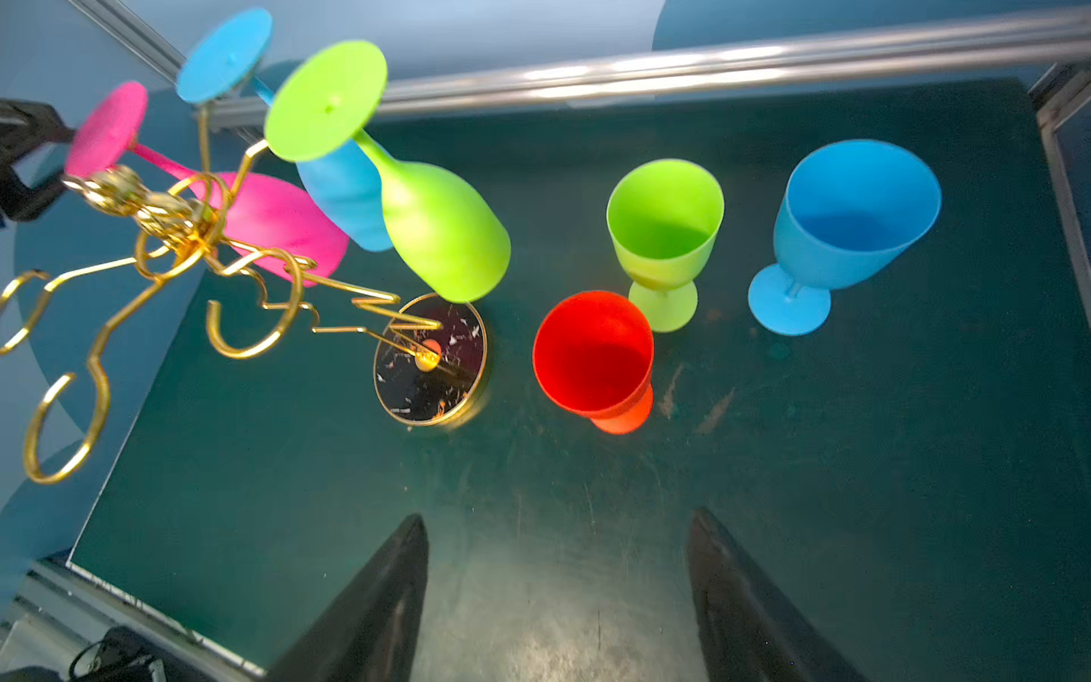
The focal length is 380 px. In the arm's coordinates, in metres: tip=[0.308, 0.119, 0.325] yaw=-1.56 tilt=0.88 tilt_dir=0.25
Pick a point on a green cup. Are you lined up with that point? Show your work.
Green cup: pixel (665, 209)
Going straight down, the gripper lands at: (632, 491)
Gap right in the picture ≈ 0.053 m
Gap up in the picture ≈ 0.214 m
Picture right, in the arm's axes = (cos(yaw), sin(yaw)) = (cos(-1.56), sin(-1.56)) = (0.011, -1.000)
Picture up, in the arm's axes = (-sin(yaw), cos(yaw)) = (1.000, 0.011)
Move = gap right × picture right + gap up × picture up = 0.053 × (0.011, -1.000) + 0.214 × (1.000, 0.011) = (0.215, -0.051) m
Target = tip + move = (0.308, 0.119) + (0.215, -0.051) = (0.523, 0.068) m
Distance to move = √(0.215² + (-0.051)²) = 0.221 m
Lined up (within 0.02 m)? 0.221 ≥ 0.02, so no
